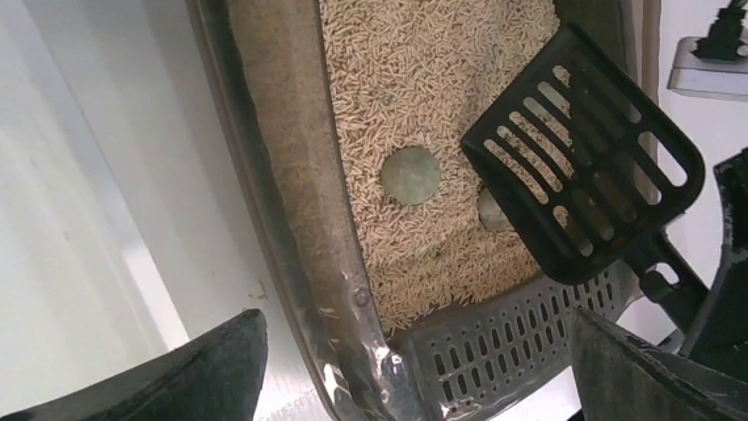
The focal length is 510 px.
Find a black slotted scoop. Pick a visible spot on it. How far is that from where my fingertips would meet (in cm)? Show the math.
Where the fingertips would meet: at (416, 323), depth ≈ 14.9 cm
Black slotted scoop: at (558, 147), depth ≈ 27.7 cm
Forward = object depth - fingertip depth = 27.7 - 14.9 = 12.8 cm
Right of the fingertips ≈ 7.5 cm
Down from the fingertips ≈ -7.9 cm
Total distance = √(forward² + right² + down²) = √(12.8² + 7.5² + (-7.9)²) = 16.8 cm
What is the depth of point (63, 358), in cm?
22.6
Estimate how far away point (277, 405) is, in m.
0.29
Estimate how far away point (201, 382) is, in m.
0.11
